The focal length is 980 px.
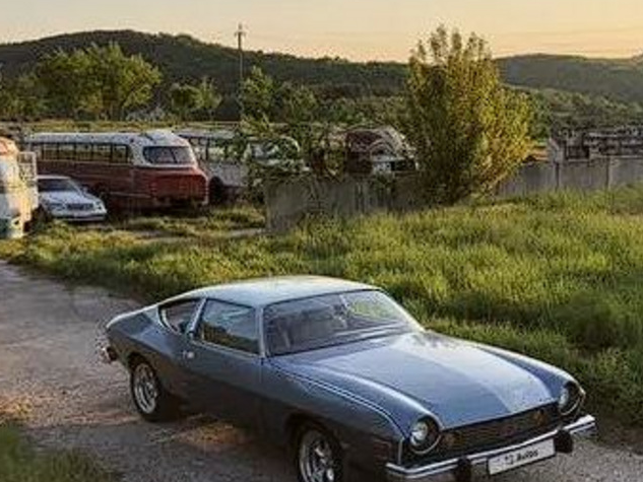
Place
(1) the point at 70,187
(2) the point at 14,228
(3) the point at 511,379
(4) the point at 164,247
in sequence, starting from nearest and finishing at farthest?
1. (3) the point at 511,379
2. (4) the point at 164,247
3. (2) the point at 14,228
4. (1) the point at 70,187

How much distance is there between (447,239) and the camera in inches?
605

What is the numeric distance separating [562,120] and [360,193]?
55.4 m

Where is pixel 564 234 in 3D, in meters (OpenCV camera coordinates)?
(3.68, -0.09, 14.74)

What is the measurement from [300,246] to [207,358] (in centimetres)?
900

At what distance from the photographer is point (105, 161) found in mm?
28297

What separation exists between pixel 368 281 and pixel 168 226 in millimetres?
11979

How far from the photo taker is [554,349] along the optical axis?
8949mm

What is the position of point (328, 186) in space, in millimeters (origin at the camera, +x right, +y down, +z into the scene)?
(155, -1118, 20363)

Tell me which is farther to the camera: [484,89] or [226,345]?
[484,89]

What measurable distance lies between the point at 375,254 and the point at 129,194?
48.3 feet

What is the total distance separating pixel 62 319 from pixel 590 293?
23.3 feet

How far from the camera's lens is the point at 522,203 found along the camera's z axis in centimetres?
2027

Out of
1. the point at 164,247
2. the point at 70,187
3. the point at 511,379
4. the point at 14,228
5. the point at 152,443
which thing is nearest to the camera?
the point at 511,379

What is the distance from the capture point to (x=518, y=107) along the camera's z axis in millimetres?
21843

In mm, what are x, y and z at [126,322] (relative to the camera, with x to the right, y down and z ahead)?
(-1734, 728, 8815)

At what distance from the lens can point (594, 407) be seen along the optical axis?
315 inches

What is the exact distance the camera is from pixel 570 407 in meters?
6.38

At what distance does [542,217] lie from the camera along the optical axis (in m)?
16.7

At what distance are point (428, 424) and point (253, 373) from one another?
1.64 meters

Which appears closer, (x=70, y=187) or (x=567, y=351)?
(x=567, y=351)

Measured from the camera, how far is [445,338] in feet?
24.2

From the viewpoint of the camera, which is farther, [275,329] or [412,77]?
[412,77]
